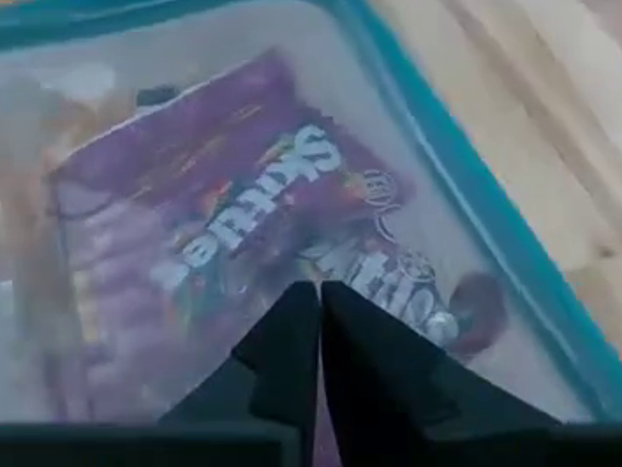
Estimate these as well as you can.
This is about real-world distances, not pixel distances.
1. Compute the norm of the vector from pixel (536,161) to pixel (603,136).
3.3 centimeters.
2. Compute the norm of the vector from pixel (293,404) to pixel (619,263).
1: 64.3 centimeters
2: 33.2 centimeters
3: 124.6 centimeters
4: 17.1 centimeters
4
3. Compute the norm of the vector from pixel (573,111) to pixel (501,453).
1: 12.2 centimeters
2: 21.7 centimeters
2
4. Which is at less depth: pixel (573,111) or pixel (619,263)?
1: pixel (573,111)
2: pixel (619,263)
2
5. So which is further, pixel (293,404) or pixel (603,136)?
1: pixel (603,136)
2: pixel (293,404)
1
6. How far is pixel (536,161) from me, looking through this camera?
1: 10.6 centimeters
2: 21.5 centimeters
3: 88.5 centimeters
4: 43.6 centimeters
2
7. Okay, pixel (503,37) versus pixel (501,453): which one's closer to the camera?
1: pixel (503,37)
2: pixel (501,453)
2
